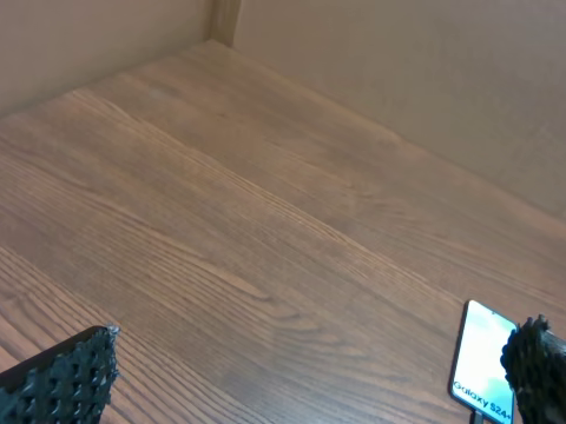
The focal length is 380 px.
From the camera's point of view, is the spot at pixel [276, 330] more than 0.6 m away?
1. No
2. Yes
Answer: 1.
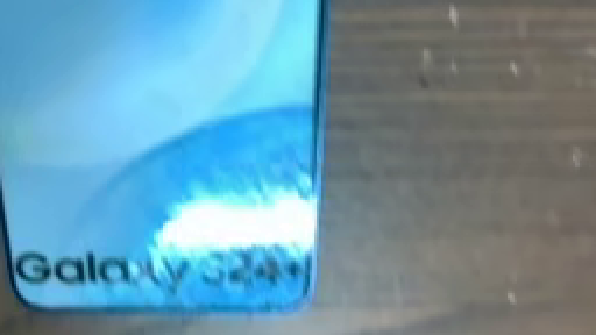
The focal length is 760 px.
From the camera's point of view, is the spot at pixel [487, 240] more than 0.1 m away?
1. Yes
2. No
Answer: 1.
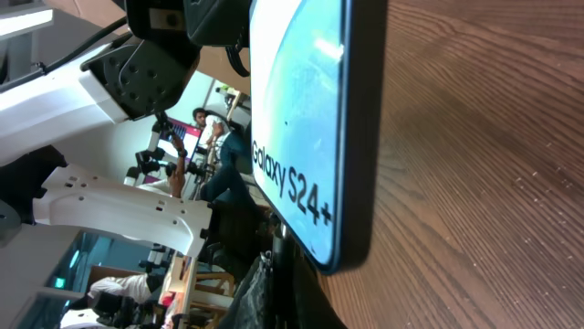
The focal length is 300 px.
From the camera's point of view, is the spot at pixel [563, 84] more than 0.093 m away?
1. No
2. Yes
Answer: 2.
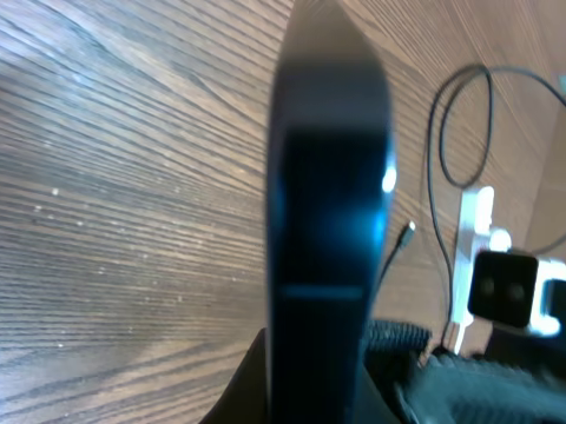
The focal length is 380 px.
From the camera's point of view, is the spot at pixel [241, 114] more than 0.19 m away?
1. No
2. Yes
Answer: 2.
